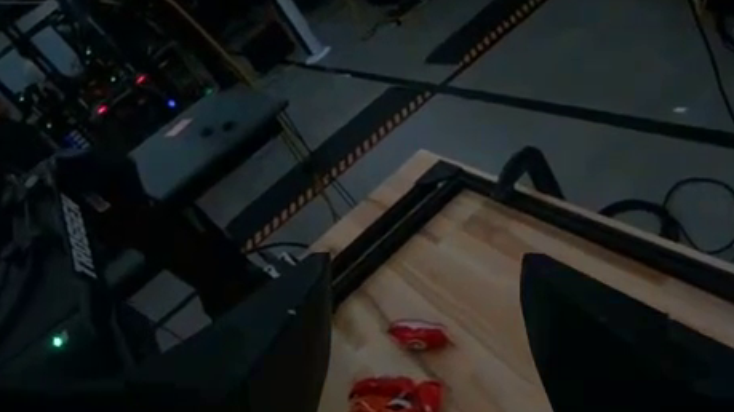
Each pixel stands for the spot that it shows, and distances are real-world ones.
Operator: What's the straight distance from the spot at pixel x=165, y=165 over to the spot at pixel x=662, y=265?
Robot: The Euclidean distance from the spot at pixel x=165, y=165 to the spot at pixel x=662, y=265 measures 1.12 m.
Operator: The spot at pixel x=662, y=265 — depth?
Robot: From where the picture was taken, the spot at pixel x=662, y=265 is about 0.54 m away.
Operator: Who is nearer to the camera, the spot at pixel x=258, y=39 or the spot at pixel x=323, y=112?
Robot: When the spot at pixel x=258, y=39 and the spot at pixel x=323, y=112 are compared by distance to the camera, the closer is the spot at pixel x=323, y=112.
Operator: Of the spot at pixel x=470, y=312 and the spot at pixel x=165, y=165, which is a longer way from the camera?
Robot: Looking at the spot at pixel x=470, y=312 and the spot at pixel x=165, y=165, the one further back is the spot at pixel x=165, y=165.
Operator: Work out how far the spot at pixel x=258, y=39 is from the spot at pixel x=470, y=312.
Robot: A straight line from the spot at pixel x=258, y=39 to the spot at pixel x=470, y=312 would be 5.33 m long.
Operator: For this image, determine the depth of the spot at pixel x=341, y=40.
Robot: As far as I can tell, the spot at pixel x=341, y=40 is 5.16 m from the camera.
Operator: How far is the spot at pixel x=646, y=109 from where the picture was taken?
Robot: Along the camera's viewing axis, the spot at pixel x=646, y=109 is 2.04 m out.
